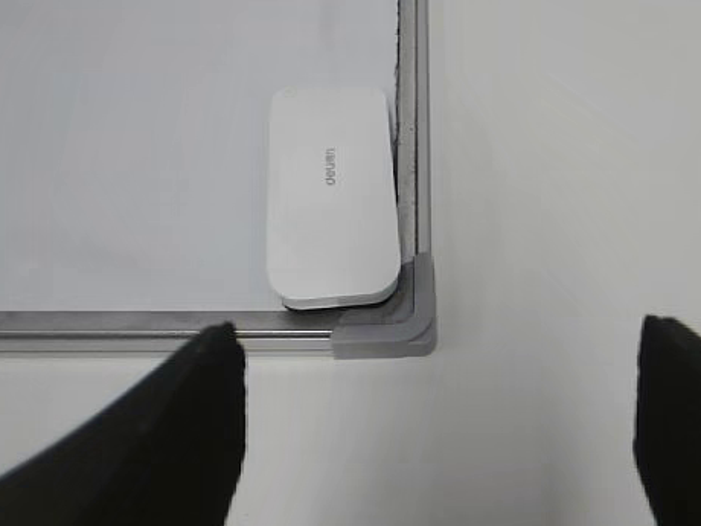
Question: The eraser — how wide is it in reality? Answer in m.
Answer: 0.06

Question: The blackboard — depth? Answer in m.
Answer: 0.46

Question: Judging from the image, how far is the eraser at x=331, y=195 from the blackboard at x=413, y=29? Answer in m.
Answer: 0.14

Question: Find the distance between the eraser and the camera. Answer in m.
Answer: 0.38

